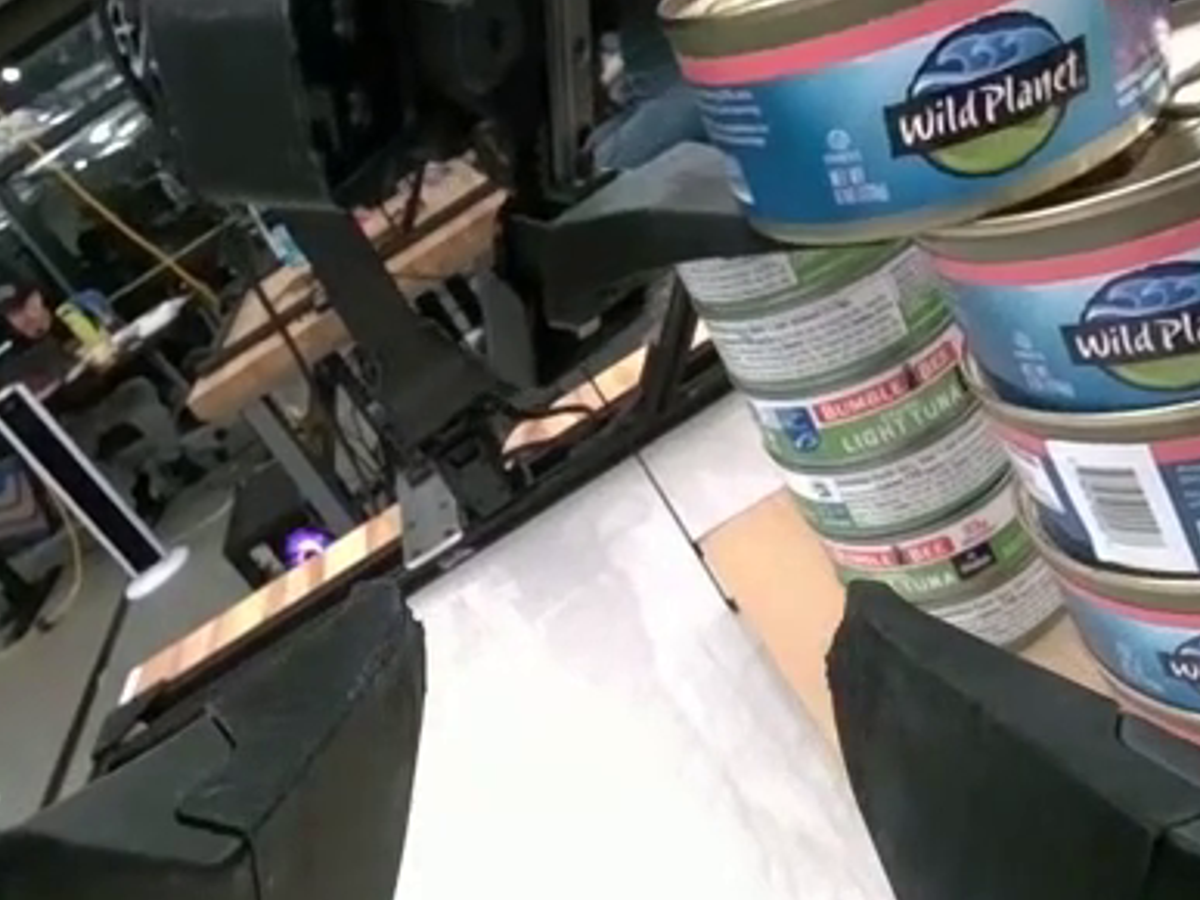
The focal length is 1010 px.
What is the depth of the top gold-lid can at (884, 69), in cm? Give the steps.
True size: about 8.0 cm
Edges: (680, 69), (1167, 69)
Apparent size = 1167 - 680 = 487 px
Depth = focal length * true size / apparent size = 1010 * 8.0 / 487 = 16.6 cm
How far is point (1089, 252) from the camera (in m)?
0.163
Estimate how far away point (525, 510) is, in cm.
77.8
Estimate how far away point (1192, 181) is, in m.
0.151
